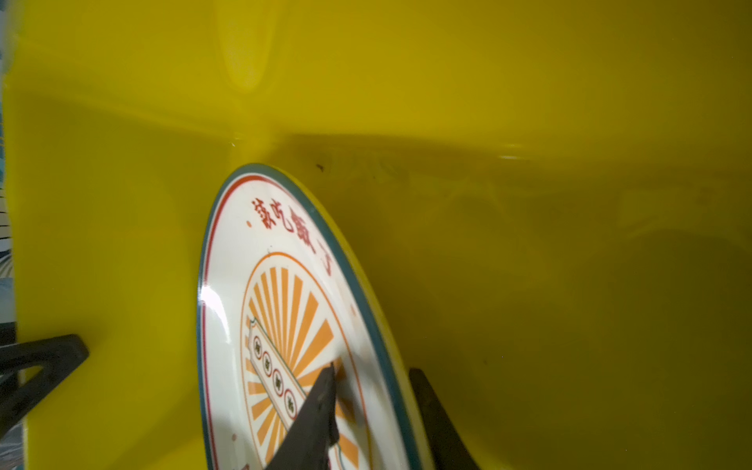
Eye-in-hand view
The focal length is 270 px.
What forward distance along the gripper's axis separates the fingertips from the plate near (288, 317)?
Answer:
Something like 3.4 centimeters.
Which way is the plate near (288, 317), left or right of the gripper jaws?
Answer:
left
